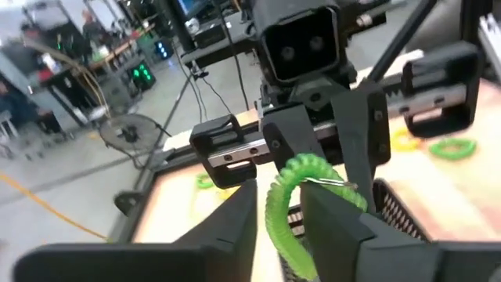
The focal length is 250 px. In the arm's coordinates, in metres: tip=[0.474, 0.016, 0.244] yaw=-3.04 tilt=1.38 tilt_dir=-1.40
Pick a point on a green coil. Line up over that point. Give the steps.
Green coil: pixel (279, 205)
Where the gripper would land: below the image
Error right in the image ≈ 0.001 m
Error up in the image ≈ -0.010 m (measured in the arm's xy plane; from this camera angle, the point appears above the landing spot)
Image right, in the arm's axes = (cos(yaw), sin(yaw)) = (cos(-3.04), sin(-3.04)) = (-0.995, -0.101)
Image up, in the arm's axes = (-sin(yaw), cos(yaw)) = (0.101, -0.995)
Move = error right × image right + error up × image up = 0.001 × (-0.995, -0.101) + (-0.010) × (0.101, -0.995) = (-0.002, 0.010) m
New position = tip + move = (0.474, 0.016) + (-0.002, 0.010) = (0.472, 0.026) m
Distance to move = √((-0.002)² + 0.010²) = 0.010 m
Lined up to begin with (within 0.02 m)? 0.010 < 0.02, so yes
